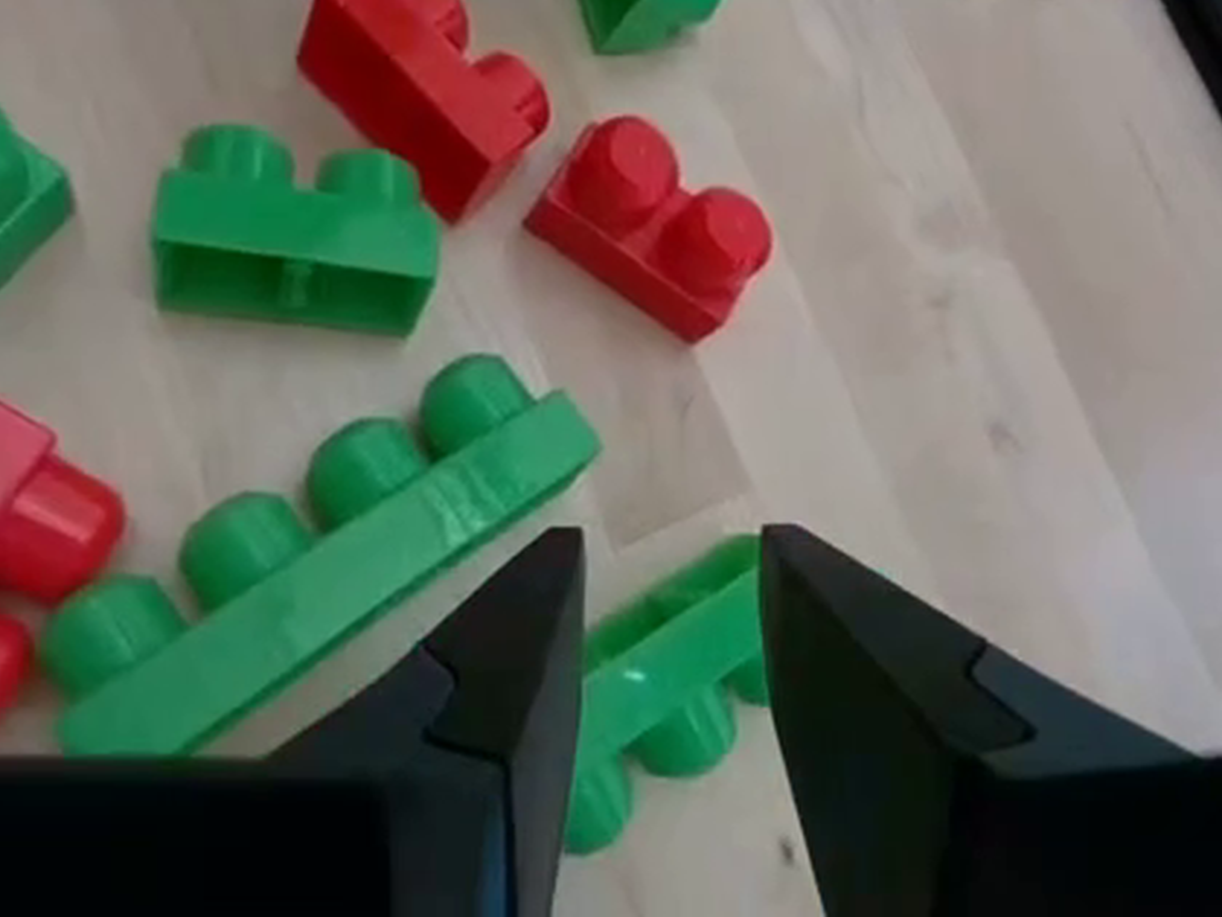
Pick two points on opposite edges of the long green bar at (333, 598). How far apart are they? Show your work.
True size ≈ 2.0 cm
Endpoints: (303, 552), (356, 632)
Size in pixels = sqrt((356 - 303)^2 + (632 - 552)^2) = 96 px
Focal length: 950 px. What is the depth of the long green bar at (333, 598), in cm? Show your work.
Depth = focal length * true size / size in pixels = 950 * 2.0 / 96 = 19.8 cm
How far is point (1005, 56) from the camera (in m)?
0.370
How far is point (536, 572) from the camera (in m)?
0.092
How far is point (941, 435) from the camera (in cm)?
30.7
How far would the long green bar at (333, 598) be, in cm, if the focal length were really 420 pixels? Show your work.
Depth = focal length * true size / size in pixels = 420 * 2.0 / 96 = 8.8 cm
